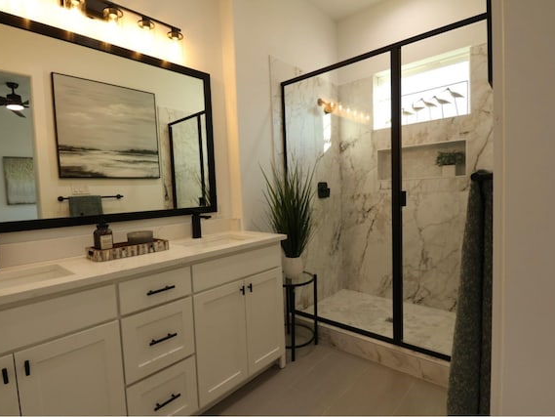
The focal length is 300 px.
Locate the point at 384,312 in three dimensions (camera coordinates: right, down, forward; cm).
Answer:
(96, 92, 261)

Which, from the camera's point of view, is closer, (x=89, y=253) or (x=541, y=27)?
(x=541, y=27)

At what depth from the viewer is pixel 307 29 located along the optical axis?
9.23 feet

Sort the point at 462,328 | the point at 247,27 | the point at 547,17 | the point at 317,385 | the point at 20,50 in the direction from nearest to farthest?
the point at 547,17, the point at 462,328, the point at 20,50, the point at 317,385, the point at 247,27

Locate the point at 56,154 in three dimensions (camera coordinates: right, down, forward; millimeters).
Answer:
(-1108, -269, 1510)

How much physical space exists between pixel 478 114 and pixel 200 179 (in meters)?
2.26

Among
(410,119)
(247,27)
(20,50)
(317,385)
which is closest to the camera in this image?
(20,50)

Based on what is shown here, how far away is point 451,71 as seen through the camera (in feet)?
8.31

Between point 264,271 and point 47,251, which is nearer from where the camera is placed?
point 47,251

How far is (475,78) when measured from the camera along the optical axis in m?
2.38

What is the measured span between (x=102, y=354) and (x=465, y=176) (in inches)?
107

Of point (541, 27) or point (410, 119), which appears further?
point (410, 119)

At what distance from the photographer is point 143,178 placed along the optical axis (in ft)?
6.01

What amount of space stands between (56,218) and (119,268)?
0.54m

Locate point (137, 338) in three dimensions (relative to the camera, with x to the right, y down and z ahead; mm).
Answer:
(-601, 556, 1284)

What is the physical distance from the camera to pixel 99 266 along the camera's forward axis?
1.33 meters

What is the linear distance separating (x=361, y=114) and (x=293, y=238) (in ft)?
5.11

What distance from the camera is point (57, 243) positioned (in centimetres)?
151

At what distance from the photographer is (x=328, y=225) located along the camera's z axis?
3.00 metres

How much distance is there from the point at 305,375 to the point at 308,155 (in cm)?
179

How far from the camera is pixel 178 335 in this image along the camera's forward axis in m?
1.41

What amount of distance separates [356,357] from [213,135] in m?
1.89

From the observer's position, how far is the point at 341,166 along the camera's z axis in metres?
3.12
